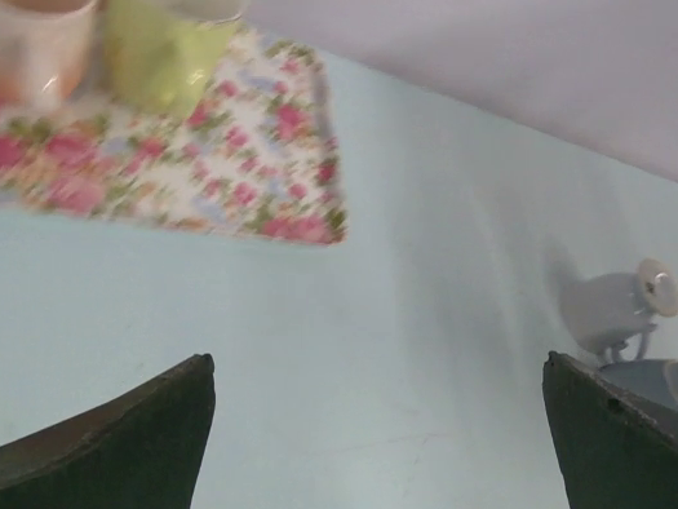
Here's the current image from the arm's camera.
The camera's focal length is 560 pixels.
Dragging the mug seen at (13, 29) to the right in the image: toward the centre or away from the centre? -> toward the centre
If the camera were rotated 180 degrees about its viewing axis, would the mug appear to the right of the gripper? -> yes
Say the floral tray seen at (230, 171) is blown leftward. Does it drift toward the middle or the edge of the image? -> the edge
